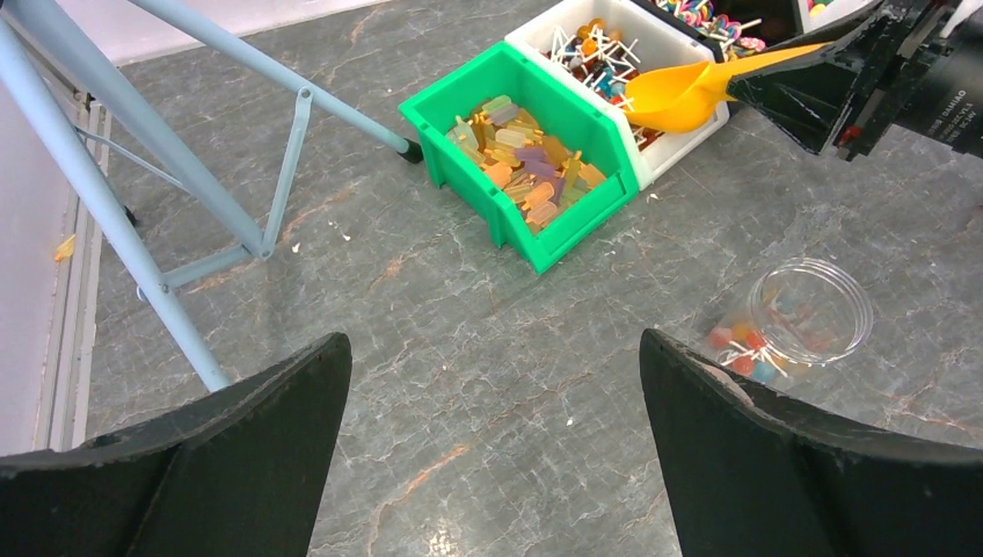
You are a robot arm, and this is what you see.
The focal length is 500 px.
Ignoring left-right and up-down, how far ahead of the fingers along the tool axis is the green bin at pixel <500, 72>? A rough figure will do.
36cm
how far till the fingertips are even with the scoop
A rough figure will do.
28cm
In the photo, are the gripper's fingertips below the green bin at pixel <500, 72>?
Yes
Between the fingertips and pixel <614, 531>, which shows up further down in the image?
Pixel <614, 531>
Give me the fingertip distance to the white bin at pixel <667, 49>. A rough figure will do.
41cm
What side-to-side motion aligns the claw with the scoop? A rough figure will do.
Right by 14cm
